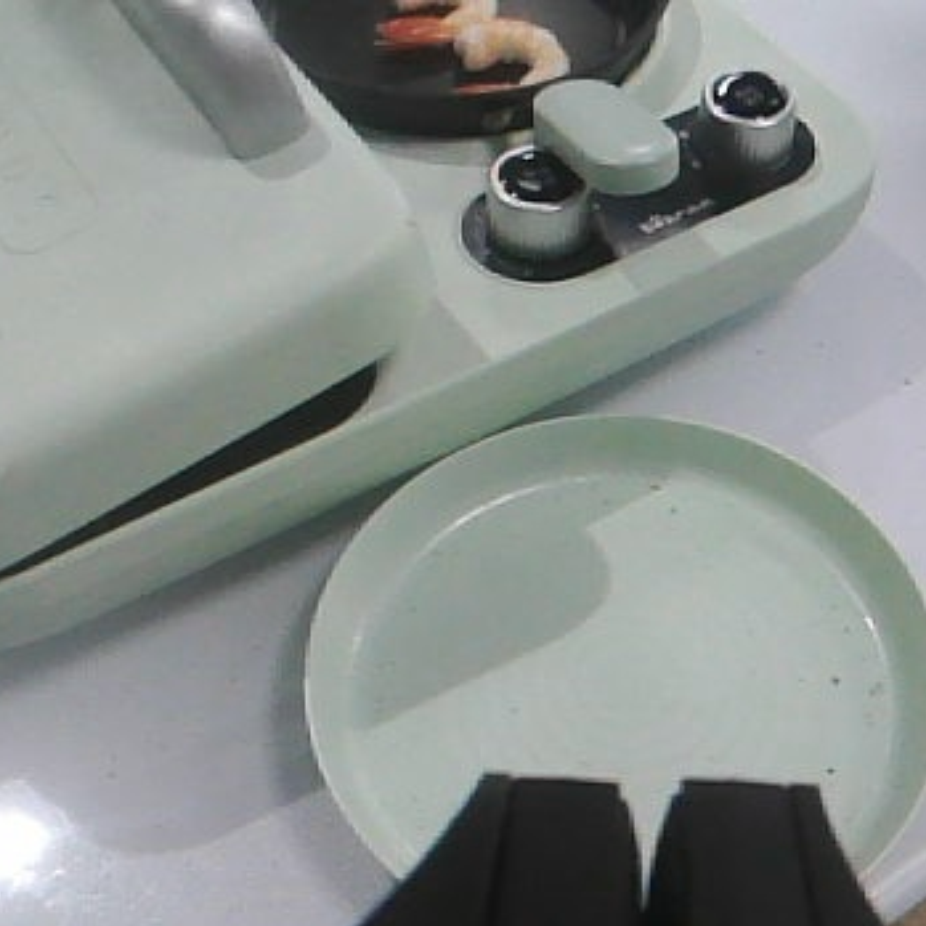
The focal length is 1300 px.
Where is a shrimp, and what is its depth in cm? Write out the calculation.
Pixel: (547, 59)
Edge pixels: (460, 57), (564, 51)
Size in the image = sqrt((564 - 460)**2 + (57 - 51)**2) = 104 px
Real size ~ 3.7 cm
Distance = focal length * real size / size in the image = 1300 * 3.7 / 104 = 46.2 cm
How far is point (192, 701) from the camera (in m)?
0.384
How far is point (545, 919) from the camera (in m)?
0.094
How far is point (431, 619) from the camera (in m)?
0.398
